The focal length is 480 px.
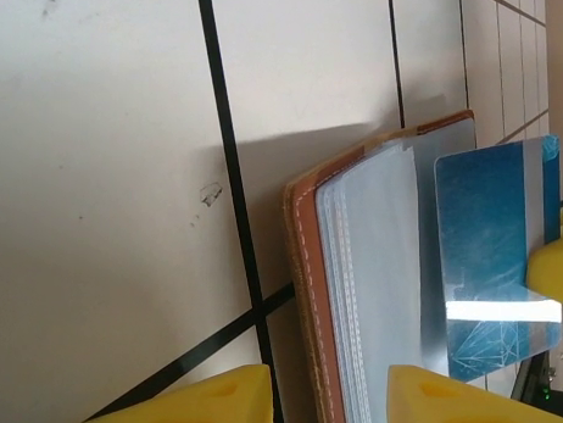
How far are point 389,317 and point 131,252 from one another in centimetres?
7.7

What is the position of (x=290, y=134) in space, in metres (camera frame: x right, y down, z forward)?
(0.002, -0.019, 0.123)

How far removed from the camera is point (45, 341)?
0.239 feet

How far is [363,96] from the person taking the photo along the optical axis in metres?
0.16

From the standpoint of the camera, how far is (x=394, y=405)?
84 millimetres

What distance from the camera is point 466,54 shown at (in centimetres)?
26.0

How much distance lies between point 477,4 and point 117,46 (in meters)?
0.26

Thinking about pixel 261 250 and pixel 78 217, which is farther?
pixel 261 250

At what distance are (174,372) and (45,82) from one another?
2.16 inches

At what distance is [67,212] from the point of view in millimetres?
76

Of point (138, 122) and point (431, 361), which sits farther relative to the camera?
point (431, 361)

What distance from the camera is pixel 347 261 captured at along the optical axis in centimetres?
11.3

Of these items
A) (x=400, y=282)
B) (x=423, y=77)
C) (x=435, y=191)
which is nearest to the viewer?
(x=400, y=282)

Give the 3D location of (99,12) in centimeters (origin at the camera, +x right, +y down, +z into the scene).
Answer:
(-2.9, -3.2, 8.0)

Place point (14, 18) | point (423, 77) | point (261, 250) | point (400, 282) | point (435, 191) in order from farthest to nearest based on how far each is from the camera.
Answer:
point (423, 77) > point (435, 191) > point (400, 282) > point (261, 250) > point (14, 18)

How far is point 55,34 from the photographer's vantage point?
0.243 ft

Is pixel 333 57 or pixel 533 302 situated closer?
pixel 333 57

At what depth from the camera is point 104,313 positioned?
0.08 meters

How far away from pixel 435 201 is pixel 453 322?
0.04 meters

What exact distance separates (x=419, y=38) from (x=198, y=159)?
0.14 m

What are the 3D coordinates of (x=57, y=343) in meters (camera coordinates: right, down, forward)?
(-0.033, 0.020, 0.074)

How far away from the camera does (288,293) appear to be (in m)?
0.12

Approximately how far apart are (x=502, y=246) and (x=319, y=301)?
0.310 feet
